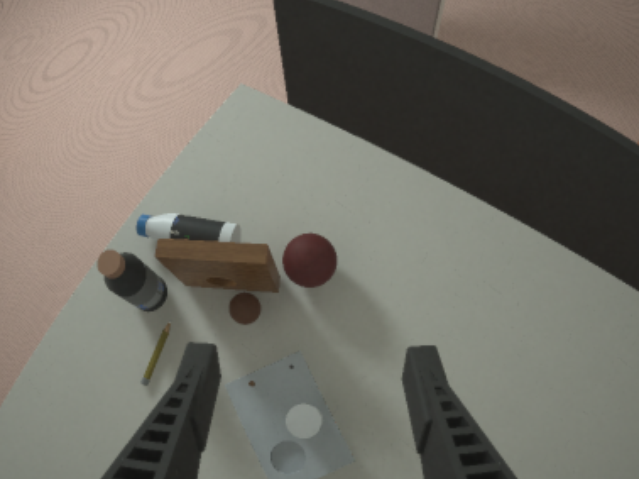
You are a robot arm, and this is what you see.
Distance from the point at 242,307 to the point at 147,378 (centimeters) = 16
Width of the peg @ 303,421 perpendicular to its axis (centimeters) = 4
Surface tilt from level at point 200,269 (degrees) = 89
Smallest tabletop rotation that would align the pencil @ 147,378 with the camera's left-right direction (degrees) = 70
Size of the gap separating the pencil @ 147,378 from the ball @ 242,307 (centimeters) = 8
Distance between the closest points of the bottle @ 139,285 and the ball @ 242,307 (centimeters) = 9
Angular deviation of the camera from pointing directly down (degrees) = 22
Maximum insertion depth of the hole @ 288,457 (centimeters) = 1
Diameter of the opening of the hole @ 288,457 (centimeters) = 4
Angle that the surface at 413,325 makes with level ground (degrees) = 0
